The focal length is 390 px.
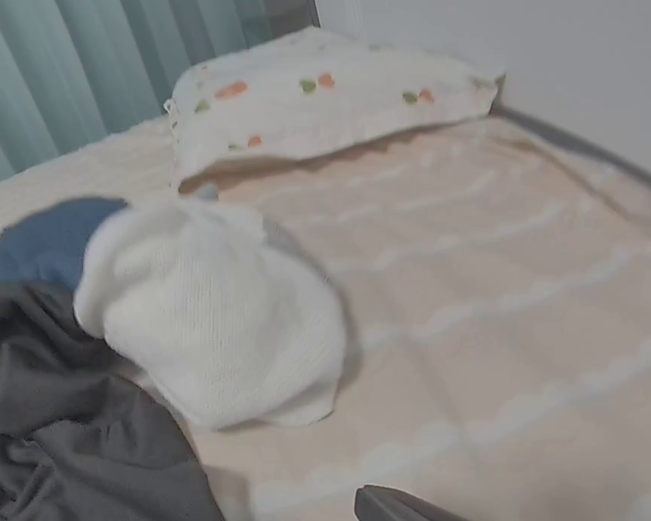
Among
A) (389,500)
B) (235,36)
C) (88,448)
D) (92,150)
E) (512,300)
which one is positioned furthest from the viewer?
(235,36)

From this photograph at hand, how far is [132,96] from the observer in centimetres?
118.2

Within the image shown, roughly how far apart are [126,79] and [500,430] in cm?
138.6

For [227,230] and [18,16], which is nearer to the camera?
[227,230]

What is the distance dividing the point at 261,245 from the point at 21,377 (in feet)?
0.51

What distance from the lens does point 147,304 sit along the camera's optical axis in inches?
6.91

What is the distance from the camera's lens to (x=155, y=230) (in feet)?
0.60

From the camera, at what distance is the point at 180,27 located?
117.2cm

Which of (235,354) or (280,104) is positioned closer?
(235,354)

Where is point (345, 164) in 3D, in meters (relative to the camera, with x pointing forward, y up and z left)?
(0.477, 0.112, -0.026)

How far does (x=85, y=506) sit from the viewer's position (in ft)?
0.46

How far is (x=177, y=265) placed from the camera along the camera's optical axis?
18.0 centimetres

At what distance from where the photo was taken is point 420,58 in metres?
0.54

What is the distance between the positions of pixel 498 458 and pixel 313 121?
398 mm

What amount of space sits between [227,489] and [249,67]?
0.70 metres

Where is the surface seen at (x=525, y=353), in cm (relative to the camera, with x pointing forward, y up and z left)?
(23.2, -5.0, -12.0)

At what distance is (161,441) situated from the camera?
0.17 m

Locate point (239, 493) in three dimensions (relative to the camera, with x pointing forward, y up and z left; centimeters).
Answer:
(16.8, -11.2, 3.5)

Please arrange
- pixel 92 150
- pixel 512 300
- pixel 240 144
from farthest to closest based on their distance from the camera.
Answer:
pixel 92 150 → pixel 240 144 → pixel 512 300

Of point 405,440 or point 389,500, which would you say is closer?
point 389,500

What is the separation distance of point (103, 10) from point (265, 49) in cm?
64.8

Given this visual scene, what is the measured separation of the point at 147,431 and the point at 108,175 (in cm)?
58.1

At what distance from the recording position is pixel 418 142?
50.0cm
